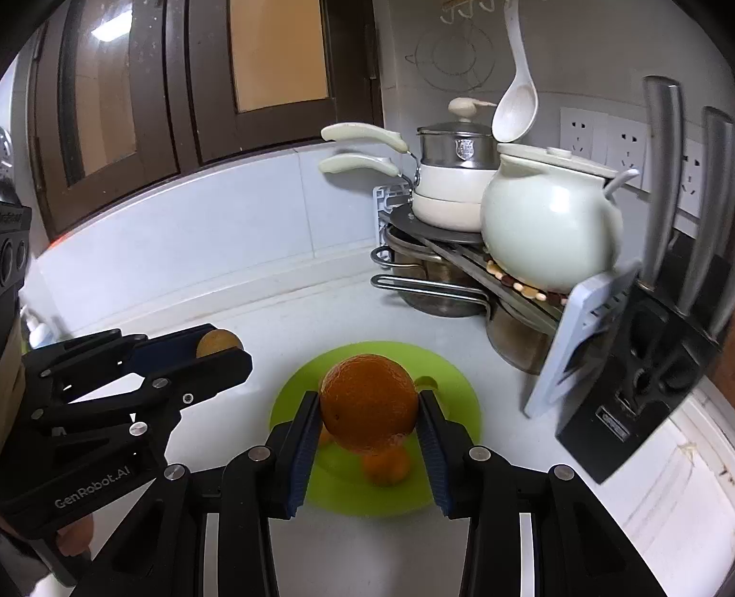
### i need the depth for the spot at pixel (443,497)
It's roughly 6.4 cm from the lens.

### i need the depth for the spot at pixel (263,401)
It's roughly 32.6 cm from the lens.

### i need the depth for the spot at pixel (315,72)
It's roughly 43.5 cm from the lens.

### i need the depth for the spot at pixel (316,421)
It's roughly 10.0 cm from the lens.

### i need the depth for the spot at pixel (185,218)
It's roughly 41.7 cm from the lens.

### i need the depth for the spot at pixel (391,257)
It's roughly 46.4 cm from the lens.

